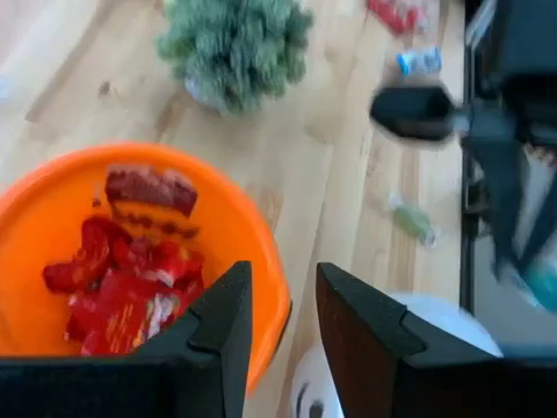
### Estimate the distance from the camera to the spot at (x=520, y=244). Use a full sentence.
The spot at (x=520, y=244) lies at roughly 21 cm from the camera.

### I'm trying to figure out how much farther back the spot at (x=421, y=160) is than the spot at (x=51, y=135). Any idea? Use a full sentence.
Behind the spot at (x=51, y=135), at a greater camera distance, sits the spot at (x=421, y=160), by 17 cm.

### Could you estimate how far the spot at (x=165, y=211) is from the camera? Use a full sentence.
The spot at (x=165, y=211) lies at roughly 27 cm from the camera.

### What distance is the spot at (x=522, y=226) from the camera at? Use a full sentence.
From the viewpoint of this photo, the spot at (x=522, y=226) is 21 cm away.

